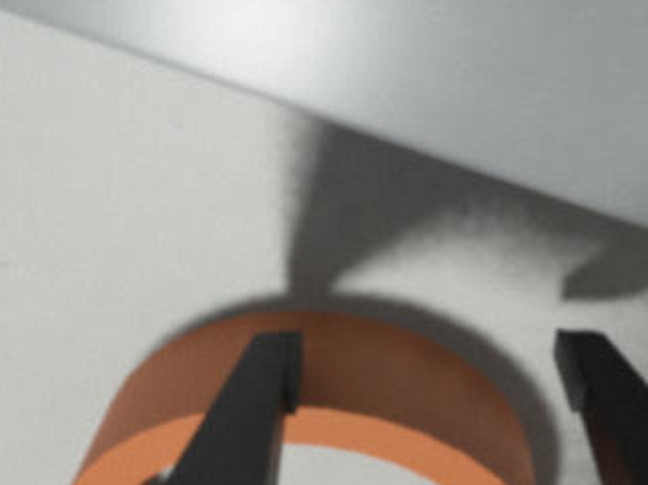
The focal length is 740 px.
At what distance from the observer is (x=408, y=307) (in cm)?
13.7

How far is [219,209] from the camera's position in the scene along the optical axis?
12.9cm

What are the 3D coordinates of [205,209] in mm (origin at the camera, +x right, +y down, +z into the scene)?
(-20, -6, 129)

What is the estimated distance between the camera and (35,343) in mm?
151

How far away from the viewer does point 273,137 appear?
0.120 m

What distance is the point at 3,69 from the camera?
11.9 centimetres

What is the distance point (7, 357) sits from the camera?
15.4 cm

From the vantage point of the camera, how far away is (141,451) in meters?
0.129

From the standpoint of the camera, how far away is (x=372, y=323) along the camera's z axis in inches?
5.44

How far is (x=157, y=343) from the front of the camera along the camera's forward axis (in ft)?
0.484
